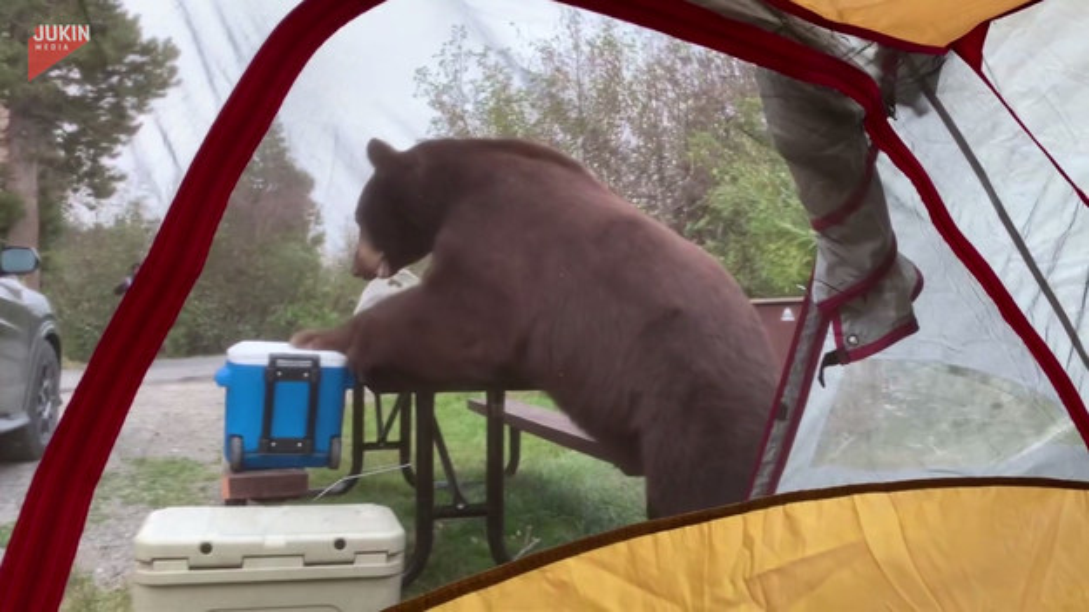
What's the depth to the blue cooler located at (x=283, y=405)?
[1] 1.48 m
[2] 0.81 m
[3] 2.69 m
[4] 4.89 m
[4] 4.89 m
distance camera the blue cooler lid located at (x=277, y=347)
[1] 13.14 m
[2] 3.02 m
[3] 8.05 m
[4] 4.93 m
[4] 4.93 m
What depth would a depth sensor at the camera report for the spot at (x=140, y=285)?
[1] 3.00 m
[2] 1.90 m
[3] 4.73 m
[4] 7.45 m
[3] 4.73 m
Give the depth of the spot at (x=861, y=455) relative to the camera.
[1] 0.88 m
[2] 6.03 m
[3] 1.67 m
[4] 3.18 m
[2] 6.03 m
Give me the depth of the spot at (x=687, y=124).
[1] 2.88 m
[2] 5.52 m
[2] 5.52 m
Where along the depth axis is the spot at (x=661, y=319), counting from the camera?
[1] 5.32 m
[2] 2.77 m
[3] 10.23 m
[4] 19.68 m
[1] 5.32 m
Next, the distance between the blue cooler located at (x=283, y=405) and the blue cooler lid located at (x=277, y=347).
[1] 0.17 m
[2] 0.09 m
[1] 0.17 m
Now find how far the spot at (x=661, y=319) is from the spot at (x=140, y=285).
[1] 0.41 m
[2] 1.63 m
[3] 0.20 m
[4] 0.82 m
[2] 1.63 m
